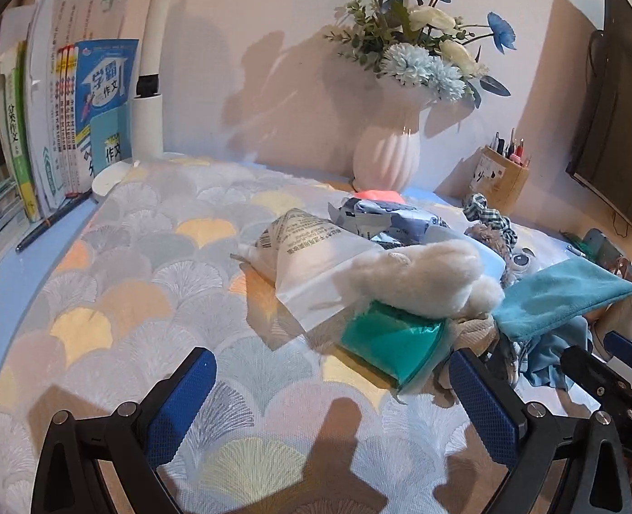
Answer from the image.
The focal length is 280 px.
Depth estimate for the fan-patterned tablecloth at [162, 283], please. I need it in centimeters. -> 18.3 cm
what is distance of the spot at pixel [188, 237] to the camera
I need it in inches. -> 9.1 in
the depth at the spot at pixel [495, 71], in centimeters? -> 32.3 cm
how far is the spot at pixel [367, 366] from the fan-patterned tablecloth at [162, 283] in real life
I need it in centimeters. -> 15.5 cm
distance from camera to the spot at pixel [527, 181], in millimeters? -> 458 mm
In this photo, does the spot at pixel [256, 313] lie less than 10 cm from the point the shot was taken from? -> No
